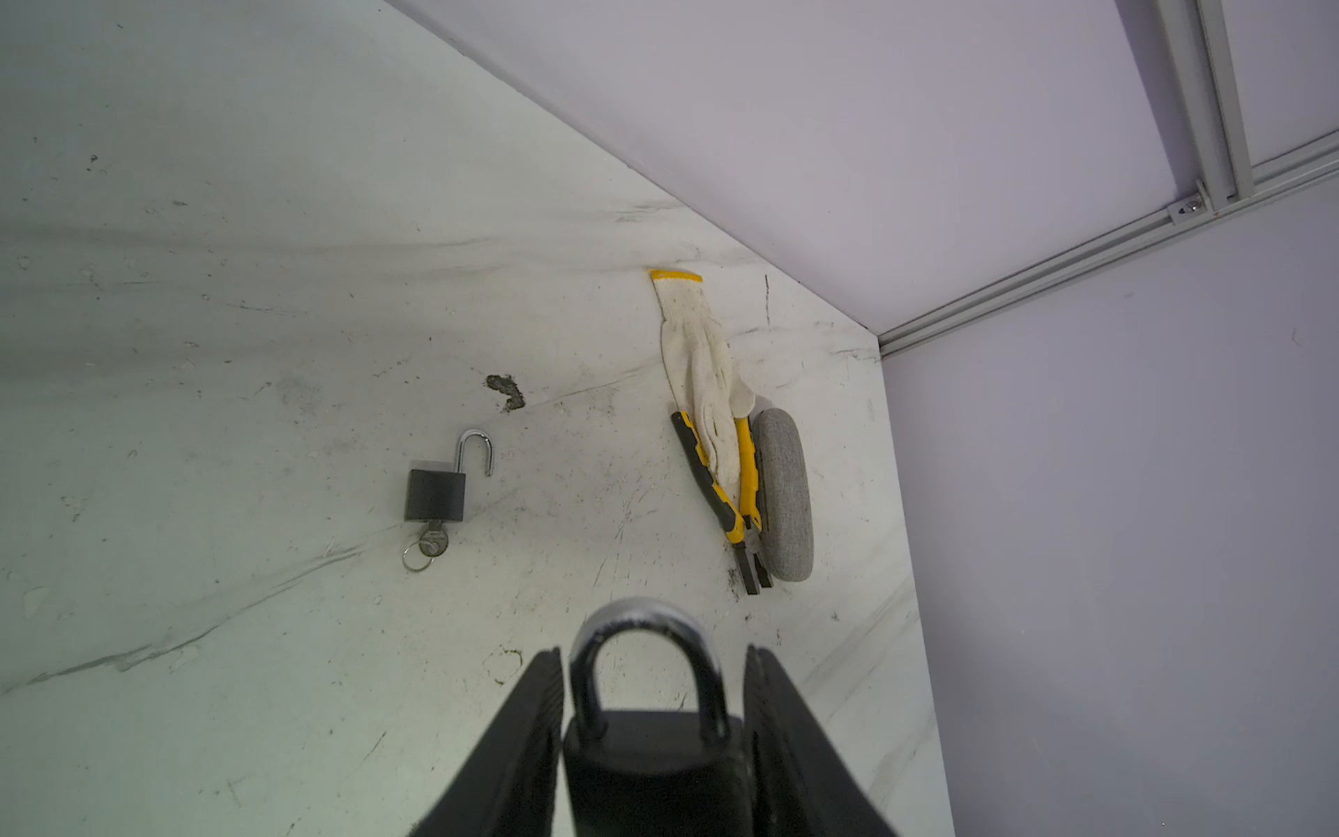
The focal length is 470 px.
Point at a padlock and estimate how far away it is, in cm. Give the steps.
Position in the image: (657, 768)
Endpoints: (573, 717), (732, 717)
Size in the image = 732 - 573 = 159 px
Physical size ≈ 2.8 cm
Distance from the camera = focal length × physical size / size in the image = 470 × 2.8 / 159 = 8.3 cm
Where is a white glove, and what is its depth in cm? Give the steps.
Position in the image: (713, 396)
Endpoints: (656, 269), (739, 450)
Size in the image = √((739 - 656)² + (450 - 269)²) = 199 px
Physical size ≈ 18.7 cm
Distance from the camera = focal length × physical size / size in the image = 470 × 18.7 / 199 = 44.2 cm
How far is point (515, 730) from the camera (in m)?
0.071
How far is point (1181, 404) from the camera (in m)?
0.522
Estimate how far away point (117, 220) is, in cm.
23.9
